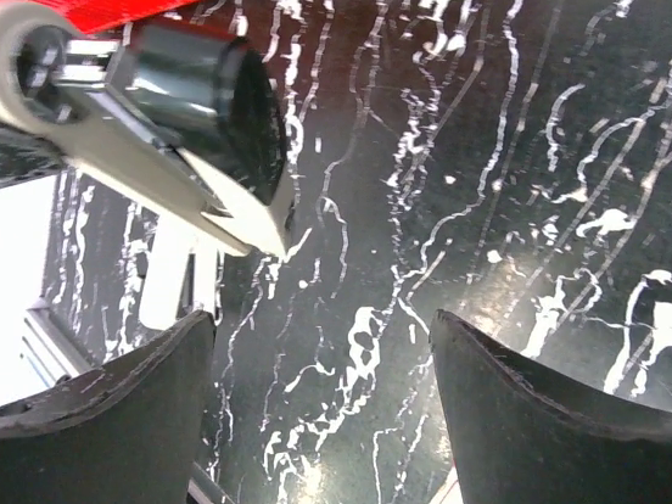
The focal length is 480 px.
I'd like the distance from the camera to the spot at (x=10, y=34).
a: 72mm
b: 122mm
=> b
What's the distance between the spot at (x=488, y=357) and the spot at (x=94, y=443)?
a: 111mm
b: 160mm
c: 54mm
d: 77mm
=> d
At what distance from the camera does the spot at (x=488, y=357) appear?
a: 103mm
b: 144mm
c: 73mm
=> a
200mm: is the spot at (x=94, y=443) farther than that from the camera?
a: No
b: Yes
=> a
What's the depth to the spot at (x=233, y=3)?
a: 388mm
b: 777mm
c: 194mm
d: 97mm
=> a
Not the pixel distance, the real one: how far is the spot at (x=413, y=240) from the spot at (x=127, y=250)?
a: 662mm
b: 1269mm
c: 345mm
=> c
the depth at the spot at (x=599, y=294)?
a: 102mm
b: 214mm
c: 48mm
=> b
